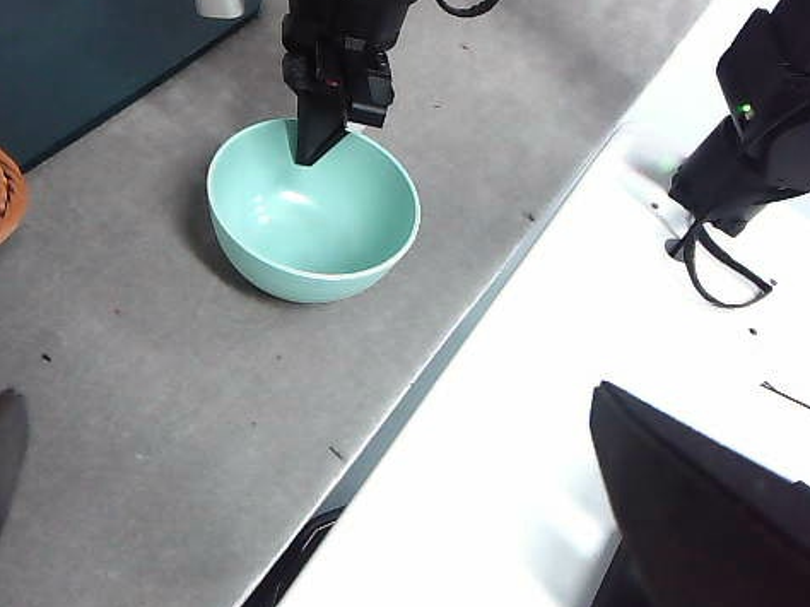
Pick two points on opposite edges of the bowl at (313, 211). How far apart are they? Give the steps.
Physical size ≈ 11.7 cm
Opposite edges: (208, 194), (416, 234)
Size in the image = √((416 - 208)² + (234 - 194)²) = 212 px
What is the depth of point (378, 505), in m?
0.40
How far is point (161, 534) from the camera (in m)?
0.37
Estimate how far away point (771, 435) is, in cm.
46.8
